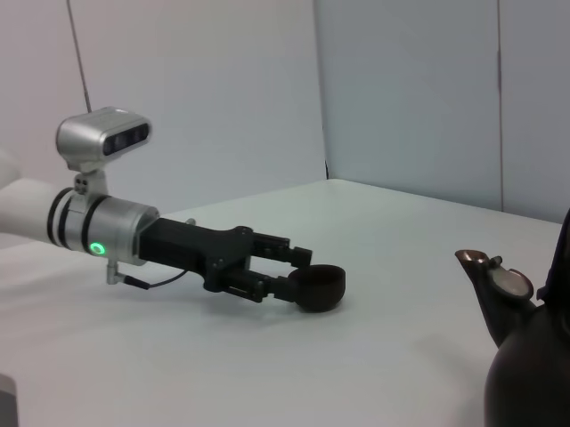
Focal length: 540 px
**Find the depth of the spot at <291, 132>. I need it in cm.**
Approx. 98.2 centimetres

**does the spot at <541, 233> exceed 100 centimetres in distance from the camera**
No

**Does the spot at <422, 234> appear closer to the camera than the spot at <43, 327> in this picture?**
No

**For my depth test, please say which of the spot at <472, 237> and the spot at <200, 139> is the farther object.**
The spot at <200, 139>

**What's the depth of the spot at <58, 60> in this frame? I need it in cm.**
Approx. 78.1 centimetres

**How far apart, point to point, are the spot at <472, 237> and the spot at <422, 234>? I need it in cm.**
Approx. 5.8 centimetres

